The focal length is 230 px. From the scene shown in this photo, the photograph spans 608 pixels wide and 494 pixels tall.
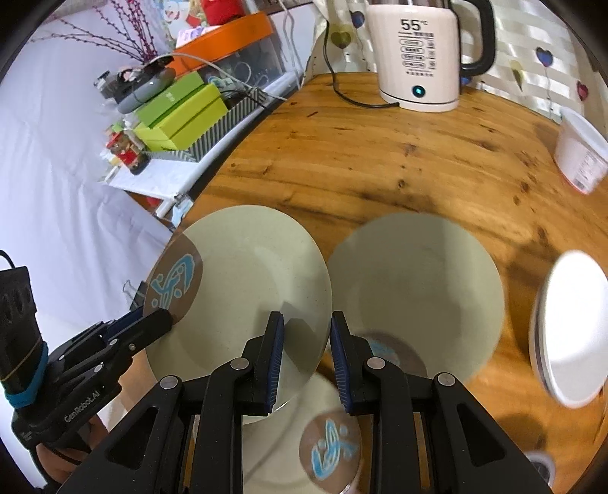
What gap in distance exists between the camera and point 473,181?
198mm

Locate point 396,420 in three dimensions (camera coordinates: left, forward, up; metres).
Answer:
(-0.025, 0.049, -0.044)

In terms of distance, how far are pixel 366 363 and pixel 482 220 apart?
7.79 inches

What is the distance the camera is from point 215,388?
62 mm

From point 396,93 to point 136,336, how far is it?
1.400 feet

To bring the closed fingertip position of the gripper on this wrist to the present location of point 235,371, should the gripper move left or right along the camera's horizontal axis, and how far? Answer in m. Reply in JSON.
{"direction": "left", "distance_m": 0.025}

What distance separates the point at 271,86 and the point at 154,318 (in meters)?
0.59

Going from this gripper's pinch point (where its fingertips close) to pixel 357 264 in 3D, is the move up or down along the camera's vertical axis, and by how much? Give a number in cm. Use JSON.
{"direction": "up", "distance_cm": 3.1}

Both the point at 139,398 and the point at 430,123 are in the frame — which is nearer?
the point at 139,398

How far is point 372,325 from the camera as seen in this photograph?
164 mm

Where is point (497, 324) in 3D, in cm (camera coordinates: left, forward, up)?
(-14.2, 12.1, -4.9)

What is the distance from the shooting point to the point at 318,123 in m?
0.32

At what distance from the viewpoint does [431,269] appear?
168 mm

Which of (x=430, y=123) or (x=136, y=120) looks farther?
(x=136, y=120)

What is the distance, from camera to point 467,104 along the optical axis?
0.26 meters

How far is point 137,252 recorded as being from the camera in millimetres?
937

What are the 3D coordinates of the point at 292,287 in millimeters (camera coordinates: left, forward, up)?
(7, 134, -17)

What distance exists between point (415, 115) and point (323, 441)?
40.8 cm

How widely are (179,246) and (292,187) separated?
0.15 meters

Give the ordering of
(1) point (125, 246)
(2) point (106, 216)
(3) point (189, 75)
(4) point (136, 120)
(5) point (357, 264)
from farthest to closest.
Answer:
1. (1) point (125, 246)
2. (2) point (106, 216)
3. (4) point (136, 120)
4. (3) point (189, 75)
5. (5) point (357, 264)

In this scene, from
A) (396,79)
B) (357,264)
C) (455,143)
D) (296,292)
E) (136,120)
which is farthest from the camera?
(136,120)

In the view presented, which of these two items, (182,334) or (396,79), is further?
(396,79)

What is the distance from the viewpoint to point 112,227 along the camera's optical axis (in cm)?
78.4

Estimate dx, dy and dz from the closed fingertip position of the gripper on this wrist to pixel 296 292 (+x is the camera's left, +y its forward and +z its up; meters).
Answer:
(0.005, 0.002, 0.017)

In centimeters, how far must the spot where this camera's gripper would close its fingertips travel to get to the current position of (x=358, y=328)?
5.6

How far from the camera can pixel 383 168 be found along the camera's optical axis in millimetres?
241

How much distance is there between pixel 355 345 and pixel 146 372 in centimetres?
27.2
